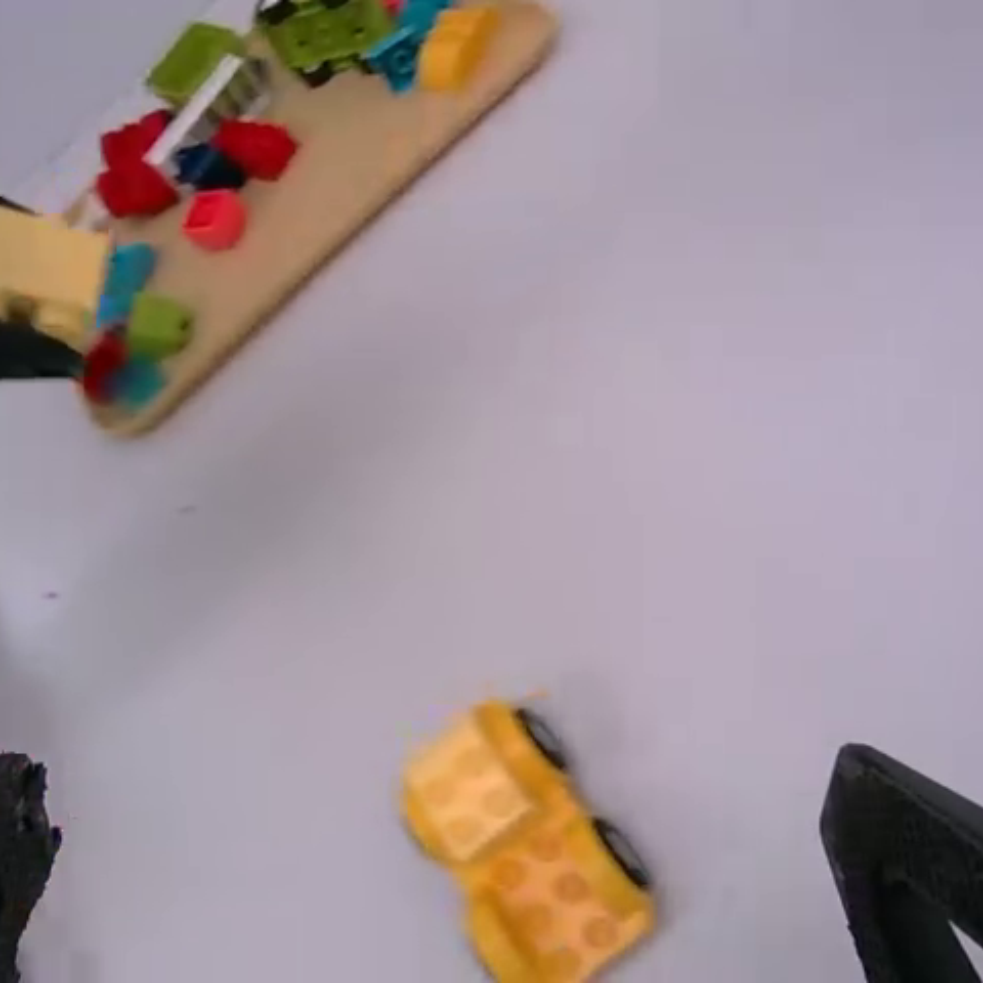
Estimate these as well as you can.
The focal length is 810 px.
Q1. hmm, the taxi... left of my hand or right?
A1. right

Q2. Going 0.26 m along the direction the fingers point: short of the taxi still?
A2. no

Q3. What's the camera depth reading for the block?
A3. 0.178 m

Q4. Work out how much the end effector should move sideways and vertically to point at the block.
A4. left: 0.091 m, up: 0.042 m

